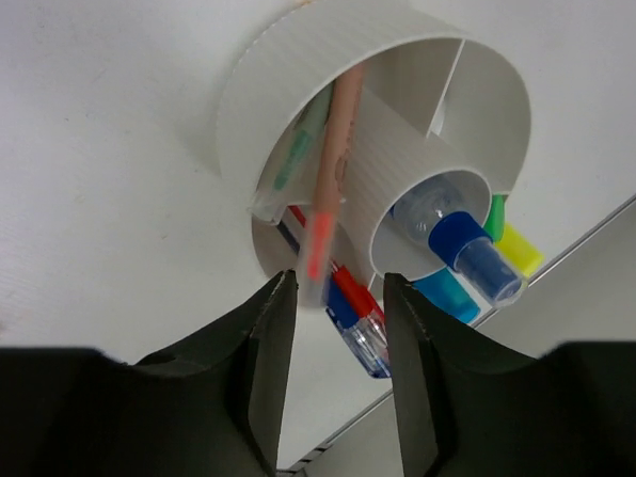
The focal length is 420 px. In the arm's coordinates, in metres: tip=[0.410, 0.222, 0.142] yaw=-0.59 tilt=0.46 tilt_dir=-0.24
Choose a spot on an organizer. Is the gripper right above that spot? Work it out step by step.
Organizer: pixel (438, 81)
Spot straight below the gripper: (305, 224)
Offset right in the picture ≈ 0.064 m
Offset up in the picture ≈ 0.045 m
Picture right, in the arm's axes = (cos(yaw), sin(yaw)) = (cos(-0.59), sin(-0.59)) = (0.831, -0.556)
Picture up, in the arm's axes = (-sin(yaw), cos(yaw)) = (0.556, 0.831)
Move = offset right × picture right + offset up × picture up = 0.064 × (0.831, -0.556) + 0.045 × (0.556, 0.831) = (0.078, 0.002) m
New position = tip + move = (0.410, 0.222) + (0.078, 0.002) = (0.488, 0.224) m
Distance to move = √(0.078² + 0.002²) = 0.078 m
Lined up (within 0.02 m)? 0.078 ≥ 0.02, so no
